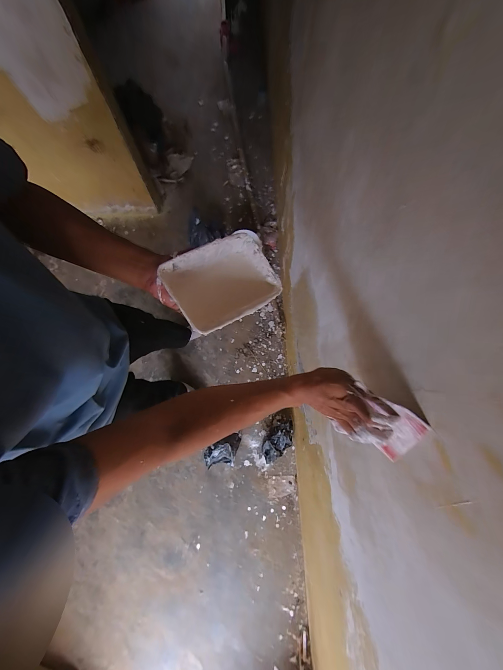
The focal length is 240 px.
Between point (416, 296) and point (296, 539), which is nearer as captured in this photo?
point (416, 296)

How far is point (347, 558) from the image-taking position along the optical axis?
0.606m

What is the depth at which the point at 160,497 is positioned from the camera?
113.7 centimetres

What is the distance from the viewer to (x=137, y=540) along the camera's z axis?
1089 millimetres

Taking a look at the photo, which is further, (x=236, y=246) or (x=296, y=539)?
(x=296, y=539)

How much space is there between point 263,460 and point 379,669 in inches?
28.96

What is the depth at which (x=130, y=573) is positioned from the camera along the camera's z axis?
1.059 meters

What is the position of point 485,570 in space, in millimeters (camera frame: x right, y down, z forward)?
(242, 243, 249)

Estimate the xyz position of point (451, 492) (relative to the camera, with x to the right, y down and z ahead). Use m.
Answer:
(0.238, 0.188, 0.288)

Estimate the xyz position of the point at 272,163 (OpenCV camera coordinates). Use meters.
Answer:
(0.122, -0.982, 1.381)

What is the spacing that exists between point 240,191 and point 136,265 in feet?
4.330

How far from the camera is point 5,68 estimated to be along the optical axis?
2.674 feet

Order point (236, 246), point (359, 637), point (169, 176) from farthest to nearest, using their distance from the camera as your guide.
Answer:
point (169, 176)
point (359, 637)
point (236, 246)

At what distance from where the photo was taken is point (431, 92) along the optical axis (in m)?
0.295

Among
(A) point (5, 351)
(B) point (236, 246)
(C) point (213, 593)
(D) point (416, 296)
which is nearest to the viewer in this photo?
(A) point (5, 351)

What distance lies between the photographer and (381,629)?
0.465m

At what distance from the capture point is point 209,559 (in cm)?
108.4

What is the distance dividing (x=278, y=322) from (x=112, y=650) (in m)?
1.579

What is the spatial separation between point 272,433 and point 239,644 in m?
0.844

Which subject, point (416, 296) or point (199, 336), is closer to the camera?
point (416, 296)

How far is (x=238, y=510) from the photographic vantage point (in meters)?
1.138

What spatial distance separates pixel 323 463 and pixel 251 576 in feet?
2.518

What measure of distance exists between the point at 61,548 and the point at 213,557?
2.129ft
